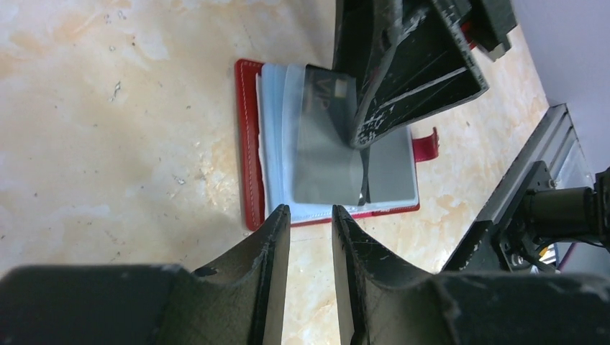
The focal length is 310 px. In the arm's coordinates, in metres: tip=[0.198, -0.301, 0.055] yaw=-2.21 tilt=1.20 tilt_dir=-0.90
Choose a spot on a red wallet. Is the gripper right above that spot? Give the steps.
Red wallet: pixel (248, 67)
Spot straight below the gripper: (268, 220)
Offset right in the image ≈ -0.022 m
Offset up in the image ≈ 0.090 m
Image right, in the arm's axes = (cos(yaw), sin(yaw)) = (cos(-2.21), sin(-2.21)) = (-0.597, -0.803)
Image up, in the arm's axes = (-sin(yaw), cos(yaw)) = (0.803, -0.597)
Move = offset right × image right + offset up × image up = -0.022 × (-0.597, -0.803) + 0.090 × (0.803, -0.597) = (0.085, -0.036) m
New position = tip + move = (0.198, -0.301) + (0.085, -0.036) = (0.283, -0.337) m
Length of the move = √(0.085² + (-0.036)²) = 0.092 m
Lined up (within 0.02 m)? 0.092 ≥ 0.02, so no
